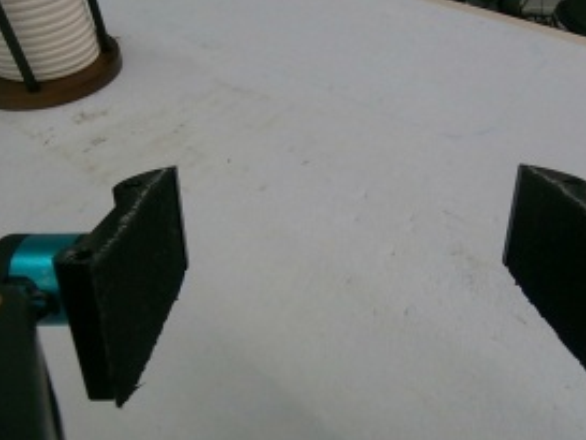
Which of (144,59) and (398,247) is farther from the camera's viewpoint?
(144,59)

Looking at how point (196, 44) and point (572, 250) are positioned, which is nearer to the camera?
point (572, 250)

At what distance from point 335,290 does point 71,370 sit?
0.111m

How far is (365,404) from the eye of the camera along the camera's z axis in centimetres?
17.2

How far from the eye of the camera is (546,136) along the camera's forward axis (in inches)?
11.54

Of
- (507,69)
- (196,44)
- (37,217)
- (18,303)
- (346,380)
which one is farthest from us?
(196,44)

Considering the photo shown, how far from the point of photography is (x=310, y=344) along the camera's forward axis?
0.190 m

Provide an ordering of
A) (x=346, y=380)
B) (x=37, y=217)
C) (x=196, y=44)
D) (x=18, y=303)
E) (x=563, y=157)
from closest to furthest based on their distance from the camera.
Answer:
(x=18, y=303)
(x=346, y=380)
(x=37, y=217)
(x=563, y=157)
(x=196, y=44)

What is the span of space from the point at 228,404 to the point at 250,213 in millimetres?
101

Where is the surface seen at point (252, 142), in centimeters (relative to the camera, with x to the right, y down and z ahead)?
(-2.5, -4.7, 28.7)

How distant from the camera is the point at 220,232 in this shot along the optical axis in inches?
9.22

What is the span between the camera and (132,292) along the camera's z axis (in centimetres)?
8.3

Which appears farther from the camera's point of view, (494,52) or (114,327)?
(494,52)

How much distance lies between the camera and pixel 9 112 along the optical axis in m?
0.310

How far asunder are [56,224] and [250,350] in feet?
0.407

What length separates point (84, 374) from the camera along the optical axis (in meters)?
0.076

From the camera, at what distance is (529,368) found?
182 millimetres

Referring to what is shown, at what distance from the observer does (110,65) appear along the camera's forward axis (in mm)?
337

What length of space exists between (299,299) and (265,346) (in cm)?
2.7

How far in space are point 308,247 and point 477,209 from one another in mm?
95

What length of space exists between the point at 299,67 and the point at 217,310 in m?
0.220

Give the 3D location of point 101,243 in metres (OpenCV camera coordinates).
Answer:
(-0.031, 0.004, 0.077)

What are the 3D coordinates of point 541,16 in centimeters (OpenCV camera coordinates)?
(91.3, -74.8, 167.0)
